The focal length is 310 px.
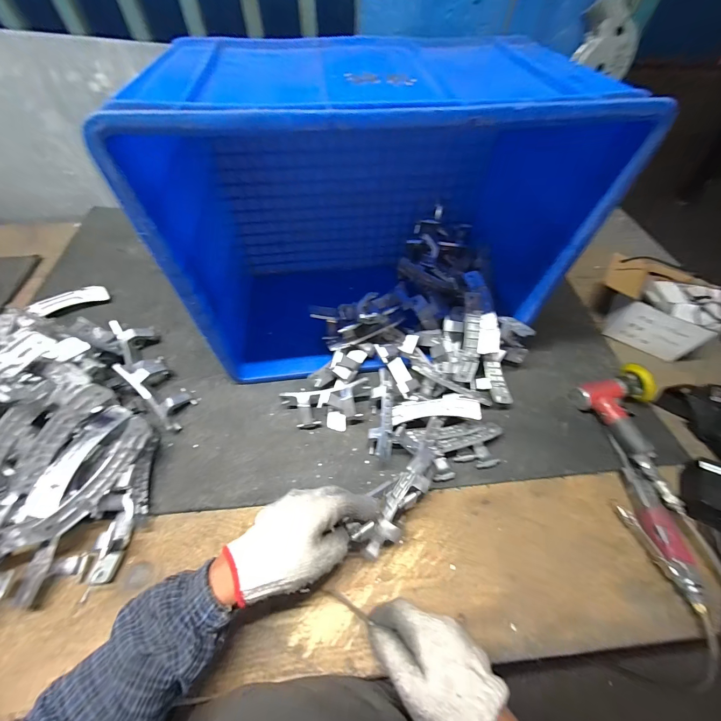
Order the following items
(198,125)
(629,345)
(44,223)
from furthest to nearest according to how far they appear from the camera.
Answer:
(44,223) → (629,345) → (198,125)

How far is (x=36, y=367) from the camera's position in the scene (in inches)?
16.52

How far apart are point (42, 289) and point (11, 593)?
0.616 m

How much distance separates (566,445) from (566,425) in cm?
3.7

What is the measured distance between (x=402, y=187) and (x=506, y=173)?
0.185 metres

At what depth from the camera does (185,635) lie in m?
0.273

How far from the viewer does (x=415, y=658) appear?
0.307 m

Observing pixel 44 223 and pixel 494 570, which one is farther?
pixel 44 223

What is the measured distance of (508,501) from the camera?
47.0 cm

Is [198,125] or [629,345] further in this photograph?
[629,345]

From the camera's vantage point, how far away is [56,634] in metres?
0.374

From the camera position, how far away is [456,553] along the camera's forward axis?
427 mm

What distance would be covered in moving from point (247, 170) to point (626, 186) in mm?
533

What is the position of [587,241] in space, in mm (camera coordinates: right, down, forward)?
(297, -155, 403)

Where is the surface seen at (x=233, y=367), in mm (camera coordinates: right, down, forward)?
(-218, 13, 531)

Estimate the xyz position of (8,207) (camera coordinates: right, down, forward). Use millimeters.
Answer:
(-886, -384, 778)

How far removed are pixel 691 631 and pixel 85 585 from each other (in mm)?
752

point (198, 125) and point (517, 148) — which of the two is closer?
point (198, 125)

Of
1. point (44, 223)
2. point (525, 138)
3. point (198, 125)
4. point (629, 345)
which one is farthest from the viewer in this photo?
point (44, 223)

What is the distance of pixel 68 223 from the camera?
31.84 inches

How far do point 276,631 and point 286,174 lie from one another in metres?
0.686

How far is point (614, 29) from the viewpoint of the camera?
2.210 ft

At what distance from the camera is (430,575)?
412 millimetres
